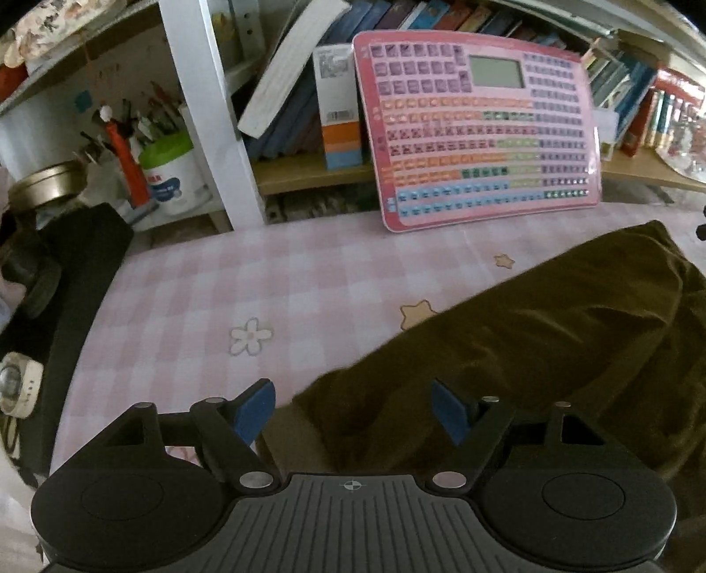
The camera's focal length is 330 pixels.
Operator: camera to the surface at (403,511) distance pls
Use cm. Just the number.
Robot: 5.1
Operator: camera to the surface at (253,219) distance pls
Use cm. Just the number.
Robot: 33.1
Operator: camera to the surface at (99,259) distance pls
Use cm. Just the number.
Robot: 29.5
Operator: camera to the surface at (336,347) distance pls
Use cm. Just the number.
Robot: 23.4
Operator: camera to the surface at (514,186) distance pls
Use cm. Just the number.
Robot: 32.2
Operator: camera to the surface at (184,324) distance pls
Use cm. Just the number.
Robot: 25.2
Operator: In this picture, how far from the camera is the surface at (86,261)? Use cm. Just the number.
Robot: 28.4
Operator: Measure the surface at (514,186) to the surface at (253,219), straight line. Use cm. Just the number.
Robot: 28.6
